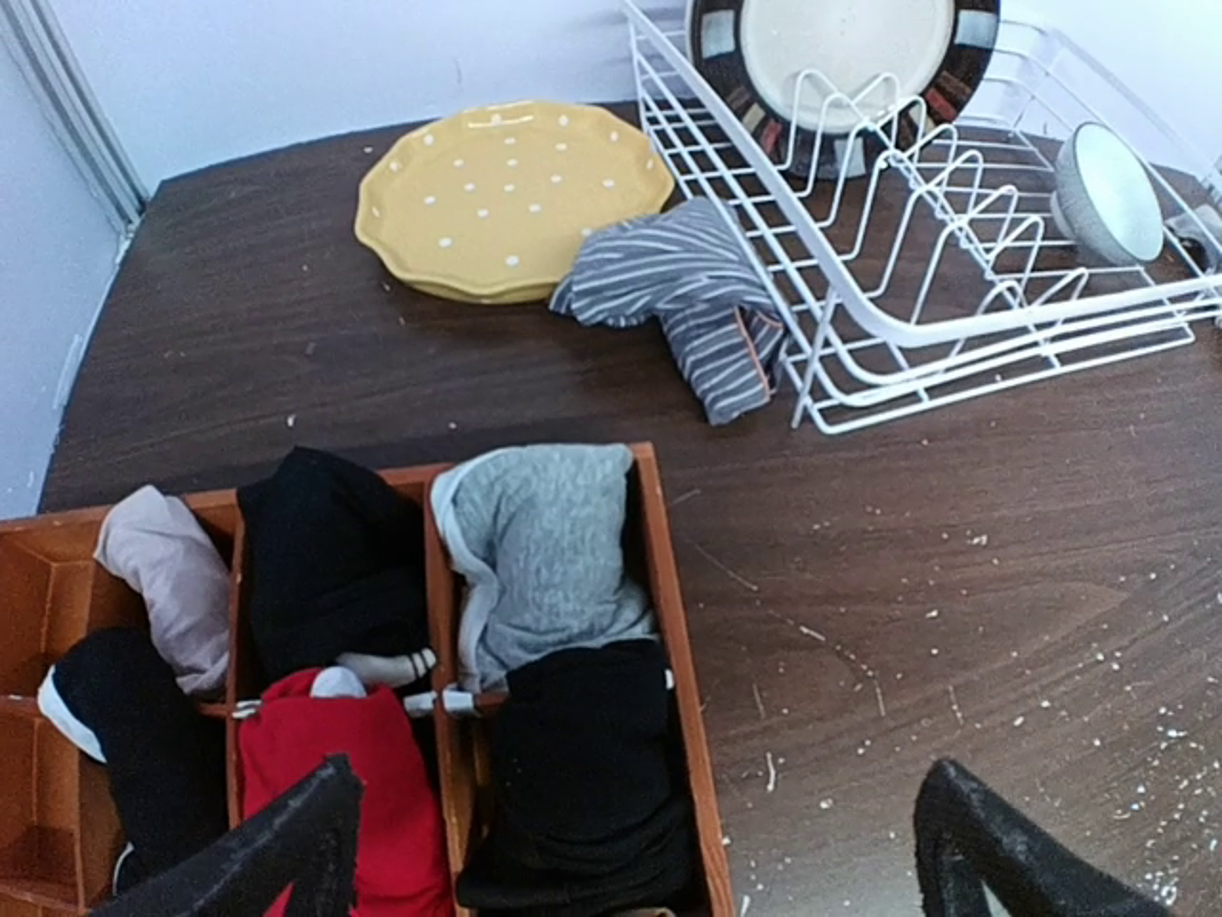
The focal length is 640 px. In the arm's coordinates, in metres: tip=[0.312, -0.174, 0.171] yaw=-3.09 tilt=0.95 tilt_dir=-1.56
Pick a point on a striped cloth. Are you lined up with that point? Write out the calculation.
Striped cloth: pixel (676, 268)
Spot straight below the gripper: (616, 805)
Error right in the image ≈ 0.023 m
Error up in the image ≈ 0.219 m
Image right, in the arm's axes = (cos(yaw), sin(yaw)) = (cos(-3.09), sin(-3.09)) = (-0.999, -0.052)
Image up, in the arm's axes = (-sin(yaw), cos(yaw)) = (0.052, -0.999)
Move = error right × image right + error up × image up = 0.023 × (-0.999, -0.052) + 0.219 × (0.052, -0.999) = (-0.012, -0.220) m
New position = tip + move = (0.312, -0.174) + (-0.012, -0.220) = (0.300, -0.394) m
Length of the move = √((-0.012)² + (-0.220)²) = 0.220 m
Lined up (within 0.02 m)? 0.220 ≥ 0.02, so no
